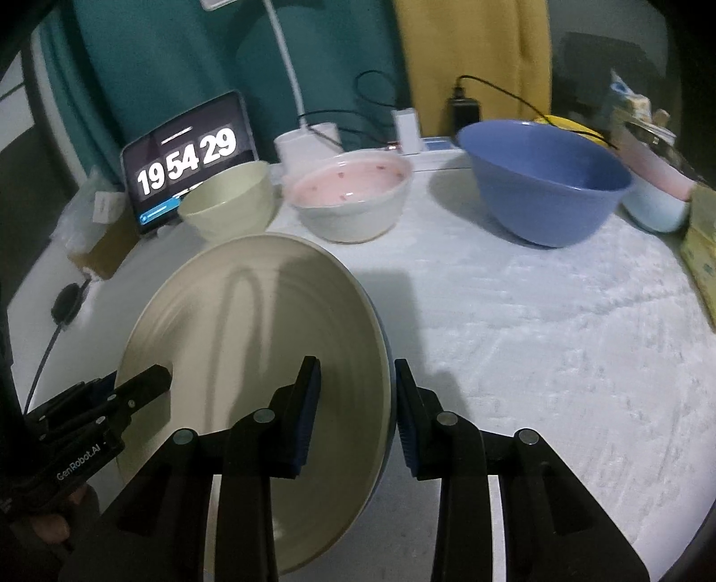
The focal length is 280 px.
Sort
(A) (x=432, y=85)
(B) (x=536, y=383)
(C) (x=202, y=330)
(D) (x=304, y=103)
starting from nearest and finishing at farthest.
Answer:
(B) (x=536, y=383)
(C) (x=202, y=330)
(A) (x=432, y=85)
(D) (x=304, y=103)

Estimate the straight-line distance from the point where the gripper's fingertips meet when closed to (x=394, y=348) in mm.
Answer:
54

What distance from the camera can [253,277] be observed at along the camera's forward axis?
175mm

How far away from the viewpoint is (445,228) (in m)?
0.25

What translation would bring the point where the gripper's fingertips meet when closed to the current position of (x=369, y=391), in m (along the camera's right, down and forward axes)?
(0.005, 0.003, -0.022)

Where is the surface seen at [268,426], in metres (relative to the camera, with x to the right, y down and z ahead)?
(-0.025, 0.038, 0.071)

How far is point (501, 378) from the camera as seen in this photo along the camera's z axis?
0.473 ft

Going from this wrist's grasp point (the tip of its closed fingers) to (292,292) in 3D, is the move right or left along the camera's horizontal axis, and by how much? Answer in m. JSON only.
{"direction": "left", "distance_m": 0.037}

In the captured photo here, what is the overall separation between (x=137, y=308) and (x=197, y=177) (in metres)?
0.23

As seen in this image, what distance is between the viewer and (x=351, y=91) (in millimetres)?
338

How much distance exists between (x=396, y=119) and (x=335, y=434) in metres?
0.34

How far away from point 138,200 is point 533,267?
56.3cm

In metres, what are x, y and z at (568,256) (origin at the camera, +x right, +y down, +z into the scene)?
(0.191, -0.032, 0.191)

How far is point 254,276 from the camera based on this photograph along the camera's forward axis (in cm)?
17.4

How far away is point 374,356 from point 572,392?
13.2cm

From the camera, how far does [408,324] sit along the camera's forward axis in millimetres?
187

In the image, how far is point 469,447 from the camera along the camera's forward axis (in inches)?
2.41

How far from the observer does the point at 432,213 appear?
0.27 m

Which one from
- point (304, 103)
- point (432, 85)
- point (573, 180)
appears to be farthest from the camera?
point (304, 103)

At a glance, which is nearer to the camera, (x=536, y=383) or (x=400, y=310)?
(x=536, y=383)

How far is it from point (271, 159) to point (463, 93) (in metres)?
0.33

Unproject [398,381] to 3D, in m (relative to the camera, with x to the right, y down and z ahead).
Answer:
(0.016, 0.033, 0.099)

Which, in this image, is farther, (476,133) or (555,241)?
(476,133)

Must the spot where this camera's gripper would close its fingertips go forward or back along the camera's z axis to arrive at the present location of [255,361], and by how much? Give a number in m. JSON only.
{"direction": "forward", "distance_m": 0.029}

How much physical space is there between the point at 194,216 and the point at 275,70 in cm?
26.5

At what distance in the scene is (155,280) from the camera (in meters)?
0.29

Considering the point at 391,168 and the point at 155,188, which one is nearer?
the point at 391,168
